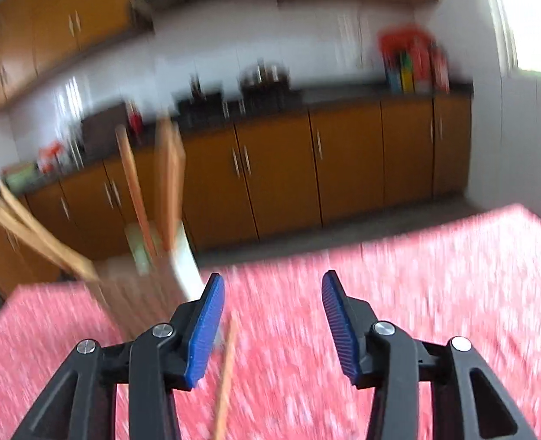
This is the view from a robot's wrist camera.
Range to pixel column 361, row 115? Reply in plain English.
Approximately 4.2 feet.
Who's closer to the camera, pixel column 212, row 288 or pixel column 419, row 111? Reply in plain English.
Going with pixel column 212, row 288.
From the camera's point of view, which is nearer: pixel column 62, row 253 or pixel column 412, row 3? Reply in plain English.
Pixel column 62, row 253, by the look of it.
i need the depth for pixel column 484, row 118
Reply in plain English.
About 4.0 feet from the camera.
